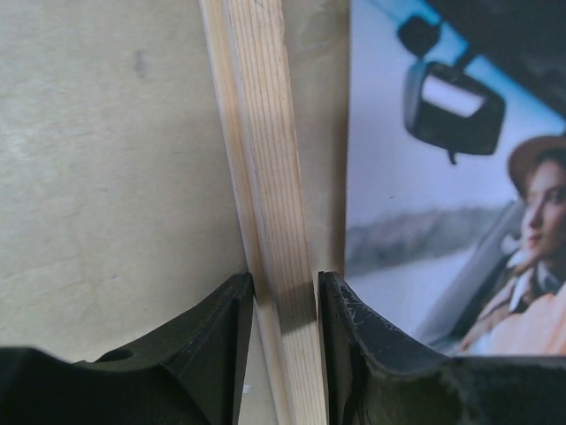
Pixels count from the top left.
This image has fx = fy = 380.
* **the spot at (x=185, y=317) depth estimate:** 0.098 metres.
* **the spot at (x=195, y=328) distance from lens:** 0.090 metres.
* **line length the spot at (x=473, y=109) to the spot at (x=174, y=382):** 0.150 metres.
